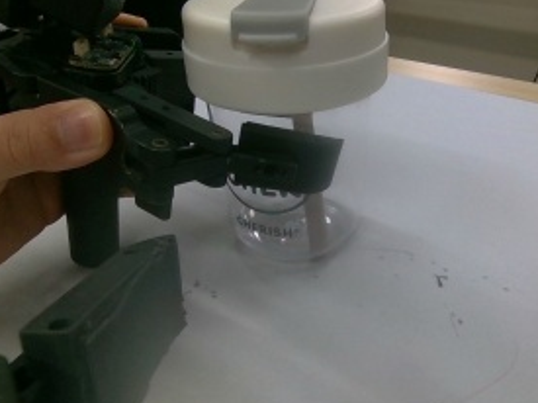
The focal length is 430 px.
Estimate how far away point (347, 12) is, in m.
0.139
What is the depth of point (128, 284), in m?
0.071
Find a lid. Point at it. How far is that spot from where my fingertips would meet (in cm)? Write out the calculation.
Where the fingertips would meet: pixel (359, 251), depth ≈ 11.2 cm
Lid: pixel (284, 49), depth ≈ 13.3 cm
Ahead = object depth − fingertip depth = 13.3 − 11.2 = 2.1 cm
Right of the fingertips ≈ -2.2 cm
Down from the fingertips ≈ -6.2 cm
Total distance = √(ahead² + right² + down²) = √(2.1² + (-2.2)² + (-6.2)²) = 6.9 cm
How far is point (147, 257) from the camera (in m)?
0.079
